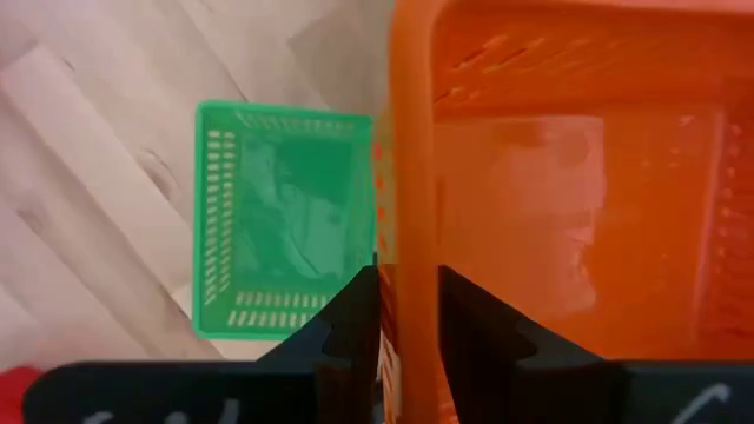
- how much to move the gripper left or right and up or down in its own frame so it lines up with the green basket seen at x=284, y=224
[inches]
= left: 3.2, down: 2.2
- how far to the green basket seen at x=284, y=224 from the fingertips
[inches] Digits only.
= 8.0
